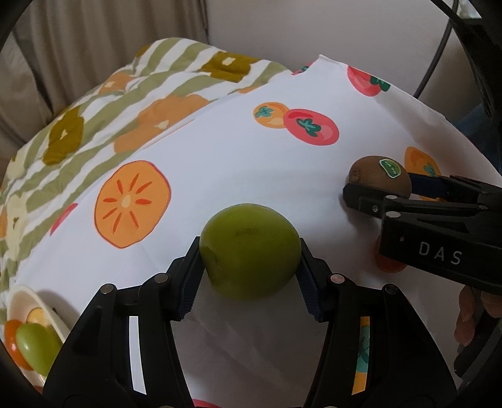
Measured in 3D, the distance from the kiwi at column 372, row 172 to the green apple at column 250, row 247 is ten centimetres.
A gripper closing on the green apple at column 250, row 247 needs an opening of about five centimetres.
